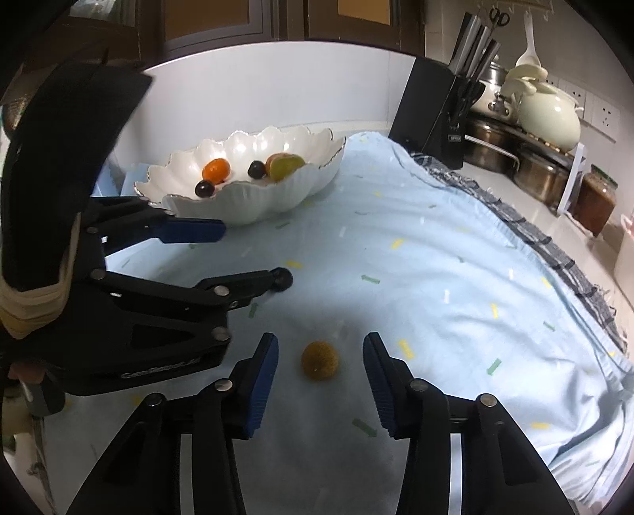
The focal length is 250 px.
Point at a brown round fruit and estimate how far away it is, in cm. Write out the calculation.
Location: (320, 358)
Edges: (301, 360), (338, 360)
Size in the image = 338 - 301 = 37 px
Actual size ≈ 2.1 cm
Distance from the camera = focal length * actual size / size in the image = 250 * 2.1 / 37 = 14.2 cm
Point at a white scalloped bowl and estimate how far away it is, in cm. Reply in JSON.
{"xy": [241, 201], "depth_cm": 19.8}
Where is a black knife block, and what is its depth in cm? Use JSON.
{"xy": [436, 101], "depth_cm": 31.9}
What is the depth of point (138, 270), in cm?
20.8
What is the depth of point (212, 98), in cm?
31.8
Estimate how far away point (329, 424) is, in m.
0.116
